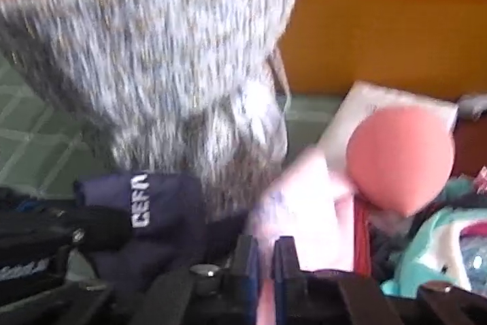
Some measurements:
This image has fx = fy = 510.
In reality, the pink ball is 5.1 cm wide.
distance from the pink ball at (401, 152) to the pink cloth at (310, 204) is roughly 4.9 cm
